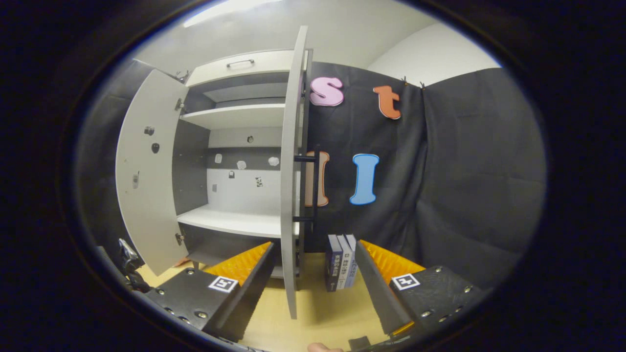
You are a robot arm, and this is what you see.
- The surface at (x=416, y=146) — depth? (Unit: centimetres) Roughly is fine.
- 80cm
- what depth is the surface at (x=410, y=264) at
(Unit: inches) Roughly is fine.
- 3in
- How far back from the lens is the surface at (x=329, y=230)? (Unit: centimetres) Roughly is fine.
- 87cm
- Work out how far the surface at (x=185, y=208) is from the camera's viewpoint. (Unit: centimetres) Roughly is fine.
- 52cm
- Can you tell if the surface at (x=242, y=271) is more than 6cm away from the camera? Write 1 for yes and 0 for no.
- 1
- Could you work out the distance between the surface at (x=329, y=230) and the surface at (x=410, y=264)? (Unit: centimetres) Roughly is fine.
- 82cm
